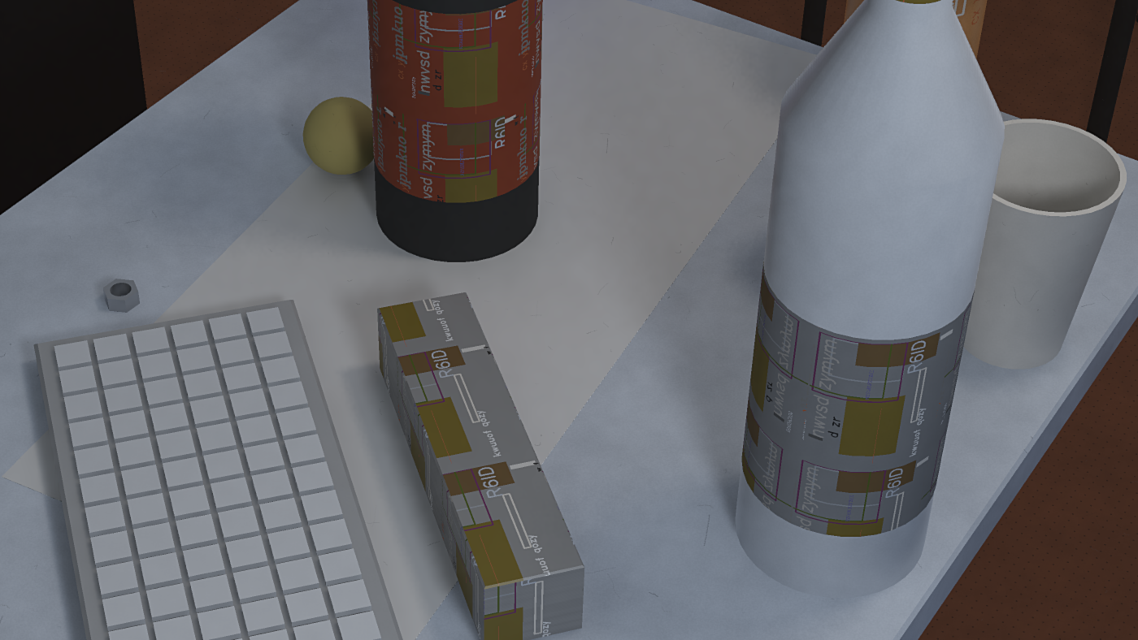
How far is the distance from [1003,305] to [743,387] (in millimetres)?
134

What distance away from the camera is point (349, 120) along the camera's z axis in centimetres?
116.2

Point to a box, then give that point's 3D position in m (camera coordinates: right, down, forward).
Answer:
(479,472), at (-0.040, 0.068, 0.960)

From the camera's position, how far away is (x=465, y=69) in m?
1.05

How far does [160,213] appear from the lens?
45.70 inches

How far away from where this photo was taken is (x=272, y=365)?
104.5cm

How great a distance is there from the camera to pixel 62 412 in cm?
102.1

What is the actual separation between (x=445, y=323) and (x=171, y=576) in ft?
0.61

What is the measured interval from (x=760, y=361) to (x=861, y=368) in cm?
5.5

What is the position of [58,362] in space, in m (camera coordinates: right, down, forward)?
(-0.248, 0.021, 1.043)

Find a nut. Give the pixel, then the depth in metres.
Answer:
(123, 291), 1.107 metres

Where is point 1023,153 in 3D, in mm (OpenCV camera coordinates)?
(227, -83, 1070)

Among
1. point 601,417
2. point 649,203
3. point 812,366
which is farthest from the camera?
point 649,203

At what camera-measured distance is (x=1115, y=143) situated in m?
2.78

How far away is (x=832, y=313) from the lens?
2.820 ft

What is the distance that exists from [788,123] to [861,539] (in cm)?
20.6

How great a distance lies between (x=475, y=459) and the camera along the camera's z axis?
0.97 metres

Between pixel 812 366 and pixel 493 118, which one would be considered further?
pixel 493 118

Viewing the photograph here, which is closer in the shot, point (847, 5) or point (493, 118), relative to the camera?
point (493, 118)
